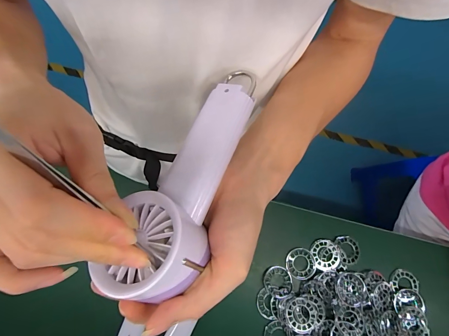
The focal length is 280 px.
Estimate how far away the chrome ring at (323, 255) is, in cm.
57.5
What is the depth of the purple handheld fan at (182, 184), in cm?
20.6
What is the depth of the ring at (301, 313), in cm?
52.5
